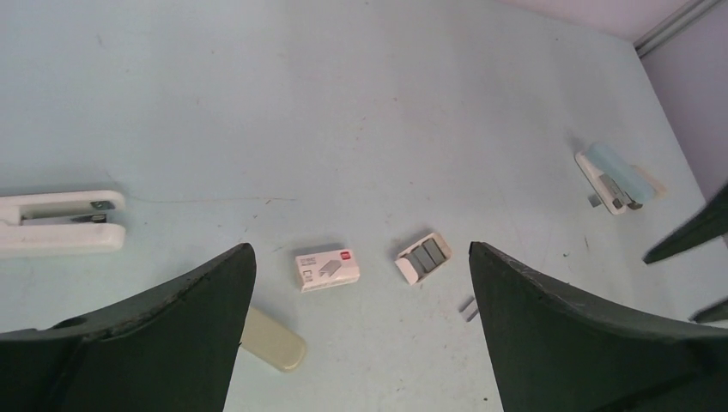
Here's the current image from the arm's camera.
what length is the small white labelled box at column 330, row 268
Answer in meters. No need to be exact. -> It's 0.05 m long.
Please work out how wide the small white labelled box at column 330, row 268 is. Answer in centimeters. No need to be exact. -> Approximately 3 cm.
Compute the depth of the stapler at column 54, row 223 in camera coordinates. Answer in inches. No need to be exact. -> 11 in or so.
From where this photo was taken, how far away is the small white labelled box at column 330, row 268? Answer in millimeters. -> Approximately 332 mm.
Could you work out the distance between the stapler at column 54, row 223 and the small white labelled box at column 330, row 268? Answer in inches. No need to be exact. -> approx 8 in
